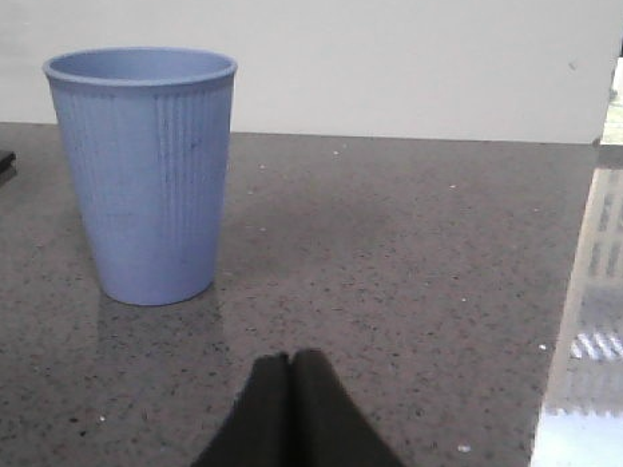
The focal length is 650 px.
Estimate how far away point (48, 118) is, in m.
0.589
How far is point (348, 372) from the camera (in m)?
0.264
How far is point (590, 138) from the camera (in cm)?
56.5
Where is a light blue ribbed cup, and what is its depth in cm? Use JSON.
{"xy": [142, 110], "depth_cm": 25.4}
